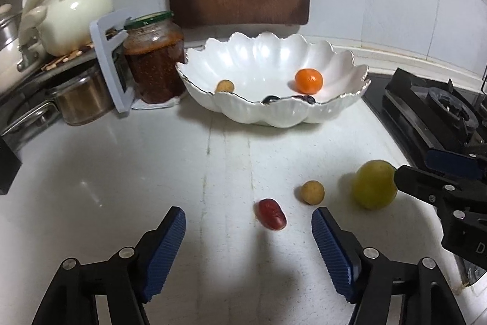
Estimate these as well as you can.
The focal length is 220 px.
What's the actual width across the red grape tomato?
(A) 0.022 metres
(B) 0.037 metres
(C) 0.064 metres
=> (A) 0.022 metres
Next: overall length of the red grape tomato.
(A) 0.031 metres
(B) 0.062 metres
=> (A) 0.031 metres
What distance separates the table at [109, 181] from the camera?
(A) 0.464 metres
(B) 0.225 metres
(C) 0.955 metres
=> (B) 0.225 metres
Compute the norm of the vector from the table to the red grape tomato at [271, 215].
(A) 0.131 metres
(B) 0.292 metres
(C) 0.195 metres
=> (C) 0.195 metres
